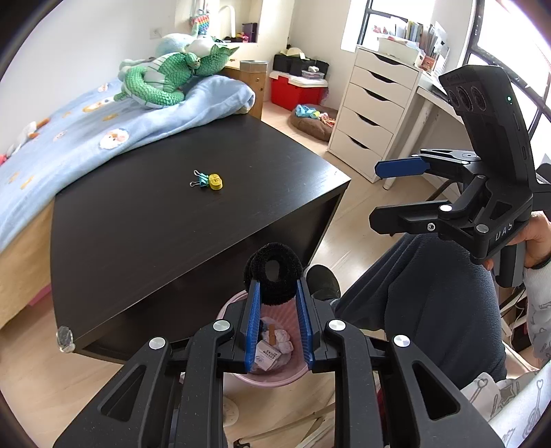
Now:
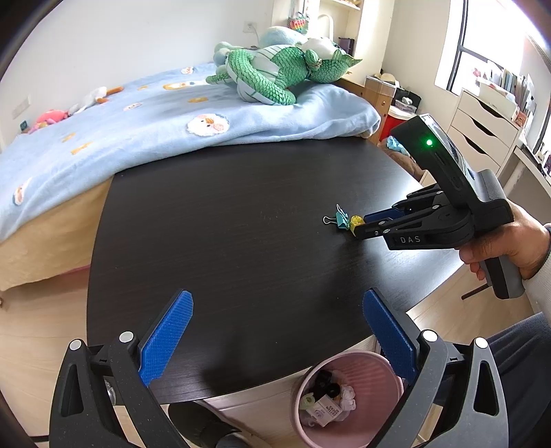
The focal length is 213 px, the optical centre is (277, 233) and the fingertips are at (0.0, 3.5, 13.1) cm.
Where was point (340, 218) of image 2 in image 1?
[200, 179]
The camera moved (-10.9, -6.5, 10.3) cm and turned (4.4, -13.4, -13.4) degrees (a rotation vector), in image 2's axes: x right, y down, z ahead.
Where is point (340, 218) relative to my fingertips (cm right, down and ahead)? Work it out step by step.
In image 1: (200, 179)
Lens distortion: too large to triangulate
Estimated depth ≈ 26.5 cm
Right of the camera ≈ 8.1 cm
Down from the camera ≈ -1.9 cm
From the fingertips = (right, down, depth) − fingertips = (8.1, -1.9, 26.5) − (0.0, 3.5, 13.1) = (8.1, -5.4, 13.4) cm
Would closing now pinch that exact spot? no
